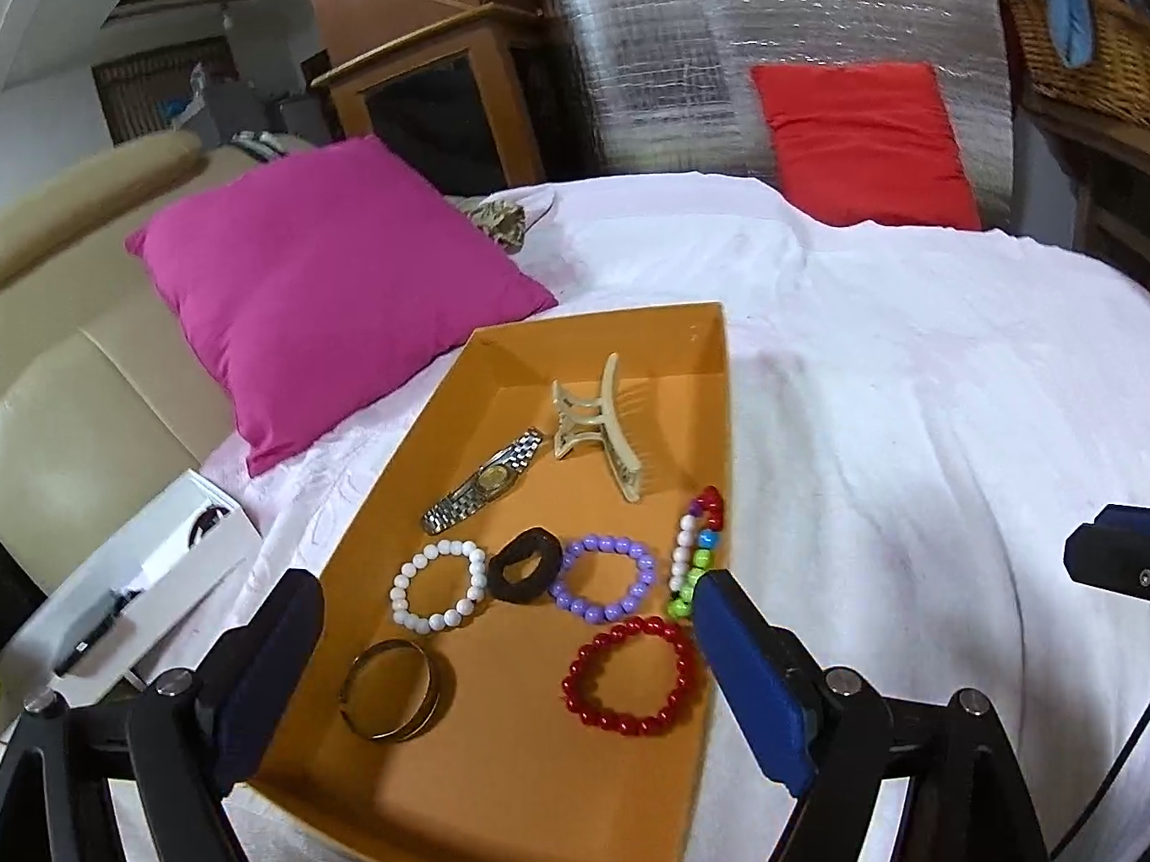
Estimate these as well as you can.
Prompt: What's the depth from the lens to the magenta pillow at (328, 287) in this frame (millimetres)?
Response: About 483 millimetres.

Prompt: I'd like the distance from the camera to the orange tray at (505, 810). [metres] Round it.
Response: The orange tray at (505, 810) sits about 0.19 metres away.

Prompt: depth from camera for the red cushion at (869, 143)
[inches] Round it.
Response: It's 25 inches away.

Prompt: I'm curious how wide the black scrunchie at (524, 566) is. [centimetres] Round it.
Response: Close to 5 centimetres.

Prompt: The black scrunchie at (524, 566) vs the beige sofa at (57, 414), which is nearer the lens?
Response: Looks like the black scrunchie.

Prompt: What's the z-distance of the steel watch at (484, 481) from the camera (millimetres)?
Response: Depth: 349 millimetres.

